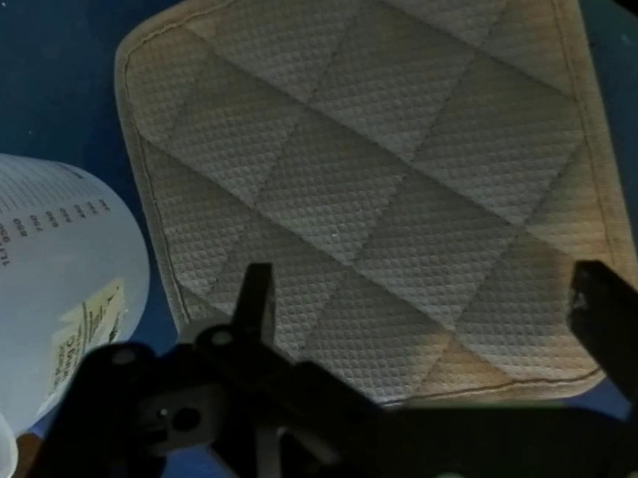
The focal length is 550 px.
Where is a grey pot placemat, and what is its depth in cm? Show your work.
Location: (363, 170)
Edges: (150, 235), (610, 131)
Apparent size = √((610 - 150)² + (235 - 131)²) = 472 px
True size ≈ 21.5 cm
Distance from the camera = focal length × true size / apparent size = 550 × 21.5 / 472 = 25.1 cm
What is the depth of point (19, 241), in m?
0.191
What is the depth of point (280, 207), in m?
0.262
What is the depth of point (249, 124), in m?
0.260
